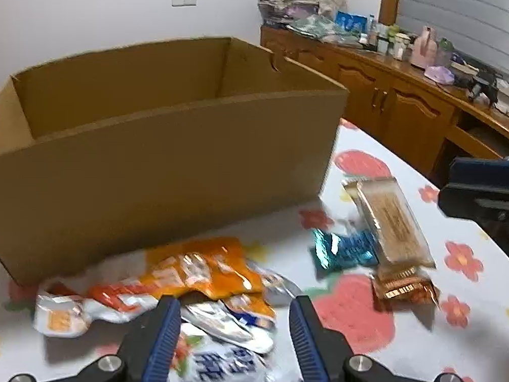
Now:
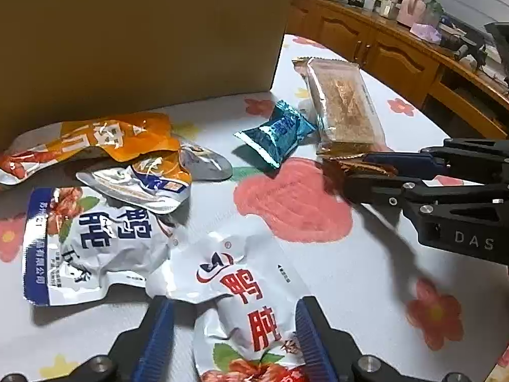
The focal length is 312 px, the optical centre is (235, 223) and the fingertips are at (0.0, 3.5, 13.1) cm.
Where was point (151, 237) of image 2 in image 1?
[256, 371]
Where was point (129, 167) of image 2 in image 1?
[220, 303]
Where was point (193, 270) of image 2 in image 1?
out of view
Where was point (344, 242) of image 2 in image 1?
[388, 348]
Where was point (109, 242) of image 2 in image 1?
[222, 376]
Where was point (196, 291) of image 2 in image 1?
out of view
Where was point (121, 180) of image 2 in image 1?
[218, 316]
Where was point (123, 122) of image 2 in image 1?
[207, 257]
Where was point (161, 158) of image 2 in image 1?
[249, 296]
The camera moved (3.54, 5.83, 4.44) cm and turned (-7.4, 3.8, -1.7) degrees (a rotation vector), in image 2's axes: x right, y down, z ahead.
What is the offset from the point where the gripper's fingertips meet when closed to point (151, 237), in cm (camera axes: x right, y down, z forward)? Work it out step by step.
In image 1: (256, 371)
Lens distortion: too large to triangulate
Depth ≈ 13.7 cm
Right of the camera = (x - centre x) * depth / focal length = (151 - 235) * 13.7 / 312 = -3.7 cm
Down from the camera = (y - centre y) * depth / focal length = (237 - 223) * 13.7 / 312 = 0.6 cm
Offset = (right, down, depth) - fingertips = (-3.7, 0.6, 13.7) - (0.0, 3.5, 13.1) = (-3.7, -2.9, 0.6) cm
Is that point where the fingertips would close? no
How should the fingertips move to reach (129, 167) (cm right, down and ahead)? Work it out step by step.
In image 1: (220, 303)
Lens distortion: small
Corrected for the turn = (220, 303) rotated by (7.4, -3.8, 1.7) degrees = (198, 261)
Disparity in y = 261 - 167 = 94 px
Pixels from centre = 261 - 223 = 38 px
Depth = (focal length * move down - pixels from centre * move ahead) / disparity = (312 * 5.83 - 38 * 4.44) / 94 = (1818.96 - 168.72) / 94 = 1650.24 / 94 = 17.6 cm
Right of the camera ≈ -6.3 cm
Down from the camera ≈ -3.3 cm
Offset = (right, down, depth) - fingertips = (-6.3, -3.3, 17.6) - (0.0, 3.5, 13.1) = (-6.3, -6.8, 4.5) cm
Is that point where the fingertips would close? no
